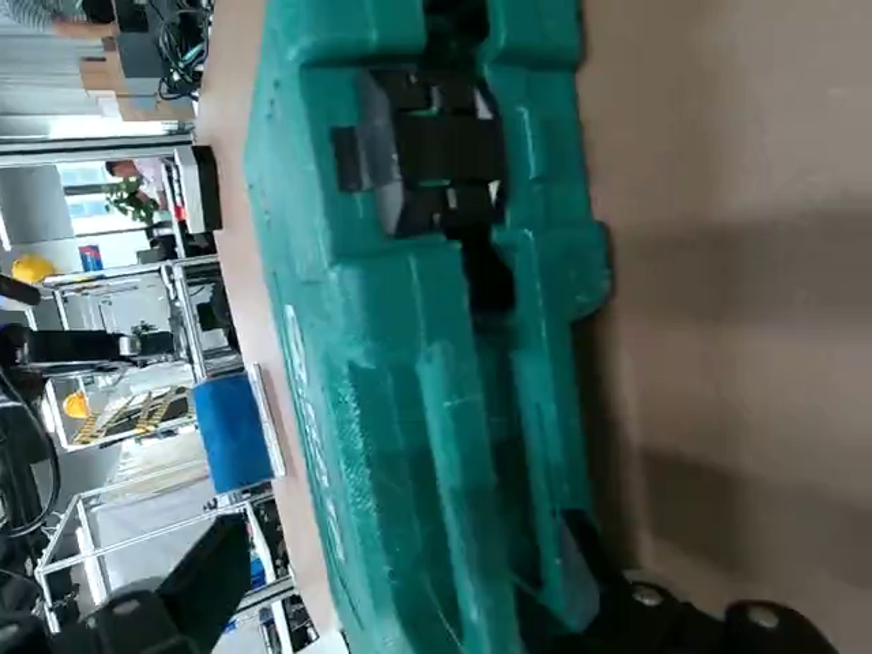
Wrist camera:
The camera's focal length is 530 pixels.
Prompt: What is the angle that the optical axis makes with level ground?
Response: 26°

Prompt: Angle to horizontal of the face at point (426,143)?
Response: 87°

